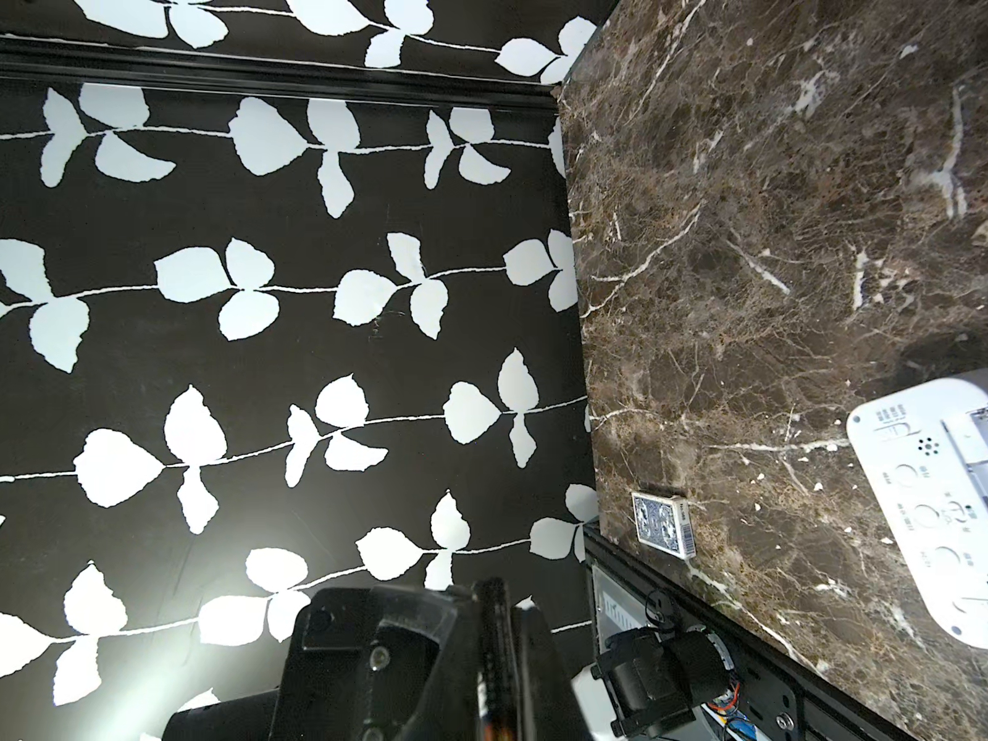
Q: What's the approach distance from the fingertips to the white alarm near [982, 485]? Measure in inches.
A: 4.6
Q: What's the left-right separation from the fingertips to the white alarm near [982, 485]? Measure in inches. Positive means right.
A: 10.3
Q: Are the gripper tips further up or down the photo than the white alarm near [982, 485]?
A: down
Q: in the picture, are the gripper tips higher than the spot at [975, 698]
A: yes
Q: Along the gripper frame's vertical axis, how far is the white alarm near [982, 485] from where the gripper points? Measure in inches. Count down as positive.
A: 2.3
